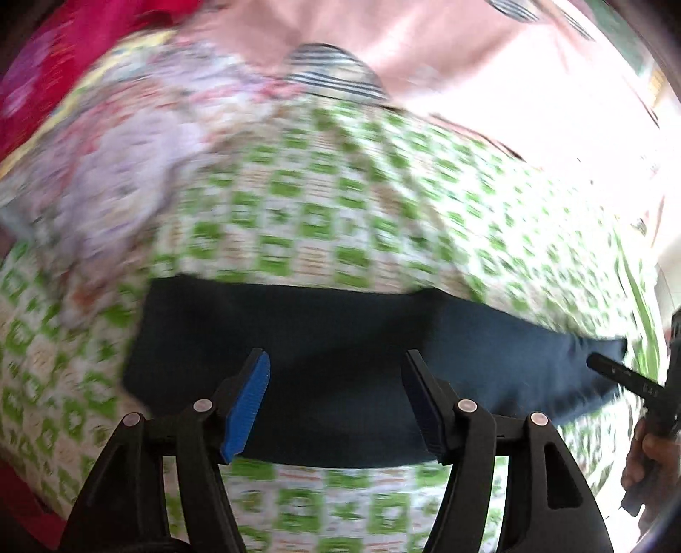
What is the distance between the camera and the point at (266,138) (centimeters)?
31.8 centimeters
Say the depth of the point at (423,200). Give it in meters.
0.315 meters
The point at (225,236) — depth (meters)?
0.253 meters
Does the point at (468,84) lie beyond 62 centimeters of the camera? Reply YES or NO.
NO
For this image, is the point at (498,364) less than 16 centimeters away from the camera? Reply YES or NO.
NO
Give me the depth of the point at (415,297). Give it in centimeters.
24.1 centimeters
